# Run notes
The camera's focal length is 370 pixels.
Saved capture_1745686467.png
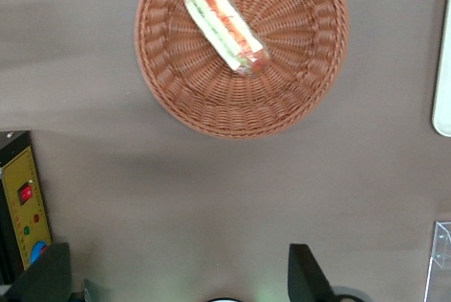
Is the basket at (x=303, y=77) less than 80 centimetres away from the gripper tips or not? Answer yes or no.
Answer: yes
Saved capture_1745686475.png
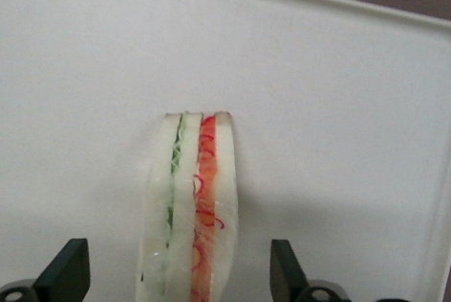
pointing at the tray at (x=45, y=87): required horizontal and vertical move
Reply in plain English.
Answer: 10.3 centimetres to the left and 6.5 centimetres up.
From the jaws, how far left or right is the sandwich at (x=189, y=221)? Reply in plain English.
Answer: That's 0.1 centimetres to the right.
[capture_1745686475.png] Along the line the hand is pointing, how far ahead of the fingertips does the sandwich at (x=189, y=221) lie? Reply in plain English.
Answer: Roughly 3.4 centimetres.
